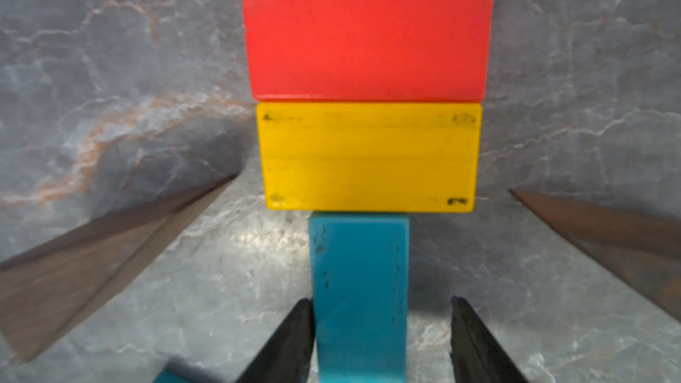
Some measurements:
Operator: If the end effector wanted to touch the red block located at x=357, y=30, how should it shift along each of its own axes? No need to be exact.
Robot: 1 cm to the left, 9 cm up, 1 cm forward
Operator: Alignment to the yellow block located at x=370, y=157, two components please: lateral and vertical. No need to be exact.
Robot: 0 cm to the left, 6 cm up
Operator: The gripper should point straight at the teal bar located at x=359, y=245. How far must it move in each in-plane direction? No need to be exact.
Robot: 1 cm to the left, 3 cm up
